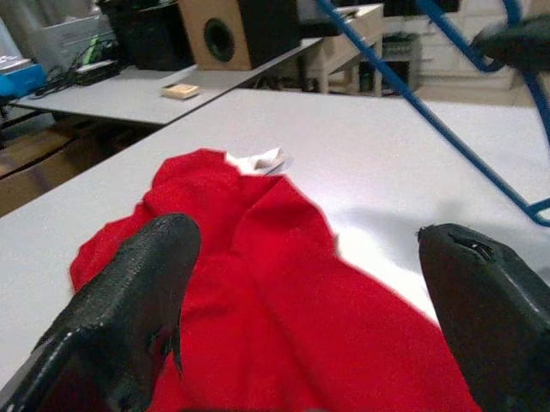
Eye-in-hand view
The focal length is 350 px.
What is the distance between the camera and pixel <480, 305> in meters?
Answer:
0.070 metres
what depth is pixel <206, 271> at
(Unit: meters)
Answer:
0.260 metres
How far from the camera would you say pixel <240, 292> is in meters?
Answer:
0.243 metres
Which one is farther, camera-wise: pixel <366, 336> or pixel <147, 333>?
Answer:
pixel <366, 336>
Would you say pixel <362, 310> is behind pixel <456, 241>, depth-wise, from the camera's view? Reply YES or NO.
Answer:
YES
